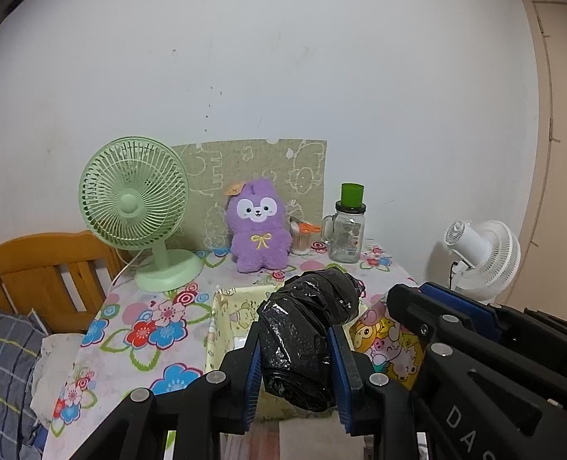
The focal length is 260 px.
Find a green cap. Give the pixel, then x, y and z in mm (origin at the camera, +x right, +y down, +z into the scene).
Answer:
(352, 195), at (152, -79, 551)

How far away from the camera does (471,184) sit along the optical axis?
75.0 cm

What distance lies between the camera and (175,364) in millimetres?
316

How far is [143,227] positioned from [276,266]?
0.301 m

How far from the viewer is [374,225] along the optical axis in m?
0.743

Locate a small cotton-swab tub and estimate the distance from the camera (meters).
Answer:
(302, 240), 0.623 meters

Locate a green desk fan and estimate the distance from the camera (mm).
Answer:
(139, 211), 385 mm

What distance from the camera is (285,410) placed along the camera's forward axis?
230 mm

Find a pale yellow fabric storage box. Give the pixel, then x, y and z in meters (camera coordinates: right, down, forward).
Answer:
(230,314), at (-0.077, 0.118, 0.344)

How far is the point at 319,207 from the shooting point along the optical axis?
69.3 cm

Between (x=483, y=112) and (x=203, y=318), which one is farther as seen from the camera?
(x=483, y=112)

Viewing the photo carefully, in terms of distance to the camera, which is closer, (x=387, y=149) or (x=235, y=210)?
(x=235, y=210)

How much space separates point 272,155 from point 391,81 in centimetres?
40.3

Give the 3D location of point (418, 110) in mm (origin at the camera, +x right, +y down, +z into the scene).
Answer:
(392, -373, 625)

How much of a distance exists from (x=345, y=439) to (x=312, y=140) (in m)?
0.621

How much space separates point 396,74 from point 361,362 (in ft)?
2.493

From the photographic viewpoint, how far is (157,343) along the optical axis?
0.353 m

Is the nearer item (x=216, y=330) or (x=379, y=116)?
(x=216, y=330)

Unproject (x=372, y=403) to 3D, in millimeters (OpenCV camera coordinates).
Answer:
(26, 51, 59)

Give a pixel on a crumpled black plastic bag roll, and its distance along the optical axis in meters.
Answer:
(306, 330), 0.104 meters

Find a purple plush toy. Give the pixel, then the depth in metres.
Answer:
[257,227], 0.555 metres

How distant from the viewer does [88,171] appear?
0.337m

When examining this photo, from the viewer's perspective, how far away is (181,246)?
66.0 cm
